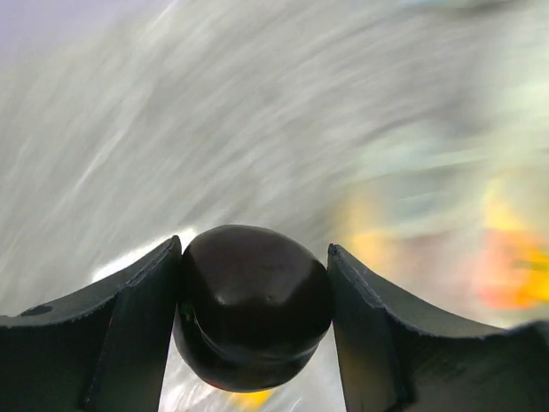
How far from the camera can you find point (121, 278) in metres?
0.100

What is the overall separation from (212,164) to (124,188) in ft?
0.344

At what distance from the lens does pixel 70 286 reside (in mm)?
374

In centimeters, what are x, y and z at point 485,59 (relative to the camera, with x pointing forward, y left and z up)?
(53.1, -32.3, 22.4)

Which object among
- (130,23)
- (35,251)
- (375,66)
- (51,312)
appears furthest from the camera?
(375,66)

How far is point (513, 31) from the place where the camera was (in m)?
0.550

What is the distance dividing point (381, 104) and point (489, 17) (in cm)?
24.8

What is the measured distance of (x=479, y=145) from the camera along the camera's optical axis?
0.511 metres

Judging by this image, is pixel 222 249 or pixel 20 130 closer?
pixel 222 249

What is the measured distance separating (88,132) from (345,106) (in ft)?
1.060

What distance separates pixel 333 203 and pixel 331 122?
0.355 feet

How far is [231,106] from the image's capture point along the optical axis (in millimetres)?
436

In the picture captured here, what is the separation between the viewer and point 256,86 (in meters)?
0.446

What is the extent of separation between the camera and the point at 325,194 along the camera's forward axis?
0.450 meters

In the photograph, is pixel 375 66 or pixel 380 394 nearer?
pixel 380 394

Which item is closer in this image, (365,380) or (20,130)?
(365,380)

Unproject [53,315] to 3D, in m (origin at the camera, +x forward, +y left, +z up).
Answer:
(0.070, 0.045, -0.023)

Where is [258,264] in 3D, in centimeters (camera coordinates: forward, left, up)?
(12.3, 0.6, -2.1)

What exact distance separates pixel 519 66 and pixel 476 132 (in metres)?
0.144

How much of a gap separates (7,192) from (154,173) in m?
0.156

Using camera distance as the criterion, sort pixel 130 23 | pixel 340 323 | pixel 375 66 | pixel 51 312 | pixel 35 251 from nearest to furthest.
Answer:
1. pixel 51 312
2. pixel 340 323
3. pixel 35 251
4. pixel 130 23
5. pixel 375 66

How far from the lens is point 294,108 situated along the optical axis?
17.87 inches

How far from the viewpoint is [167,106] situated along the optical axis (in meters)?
0.419
